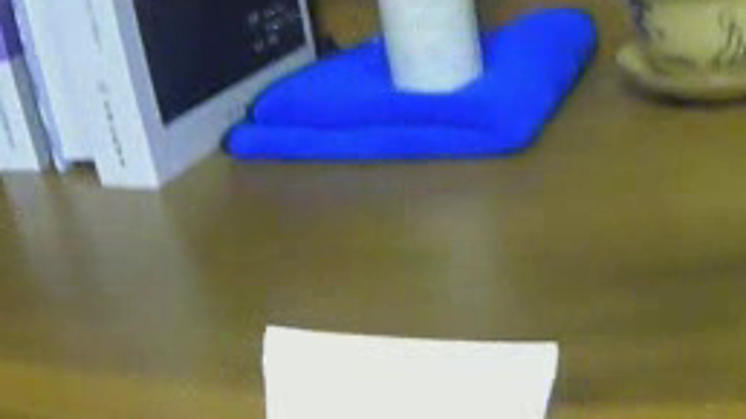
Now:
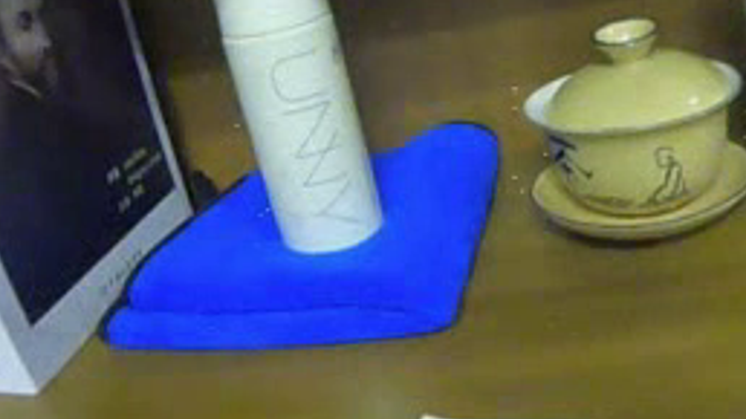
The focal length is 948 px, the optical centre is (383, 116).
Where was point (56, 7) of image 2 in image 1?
out of view
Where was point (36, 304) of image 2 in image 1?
[171, 110]
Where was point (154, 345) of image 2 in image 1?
[268, 154]
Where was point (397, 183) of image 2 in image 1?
[500, 47]
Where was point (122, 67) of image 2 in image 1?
out of view
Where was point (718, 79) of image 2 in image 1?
out of view
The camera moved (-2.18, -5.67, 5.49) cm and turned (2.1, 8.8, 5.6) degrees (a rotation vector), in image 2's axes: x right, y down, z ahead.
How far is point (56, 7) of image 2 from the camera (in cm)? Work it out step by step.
Match in image 1: out of view, so can't triangulate
Depth by eye ≈ 37.2 cm
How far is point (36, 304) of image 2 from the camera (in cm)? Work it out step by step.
Match in image 1: (171, 110)
Lens distortion: too large to triangulate
Depth by eye ≈ 32.9 cm
